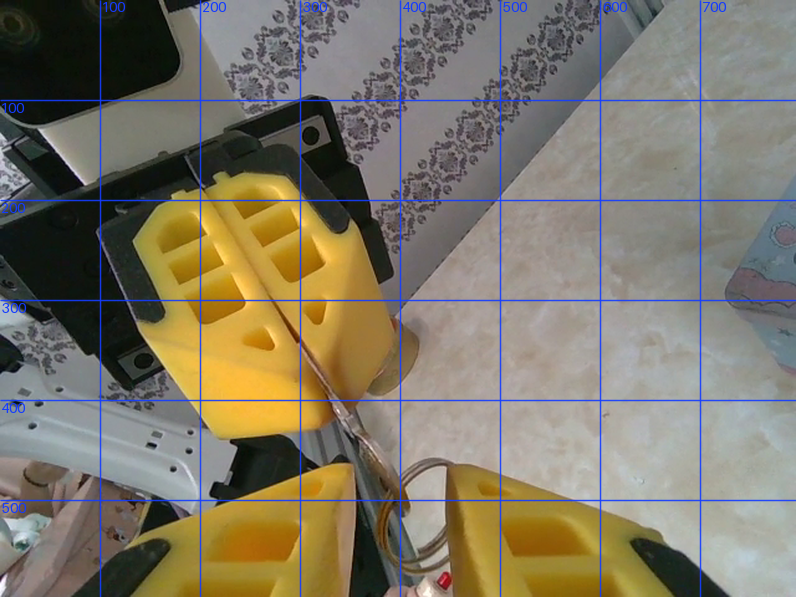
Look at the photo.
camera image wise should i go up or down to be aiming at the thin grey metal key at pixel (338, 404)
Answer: Up
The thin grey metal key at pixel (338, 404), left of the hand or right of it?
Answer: Left
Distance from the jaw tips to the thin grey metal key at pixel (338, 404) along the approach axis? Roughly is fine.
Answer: Roughly 1 centimetre
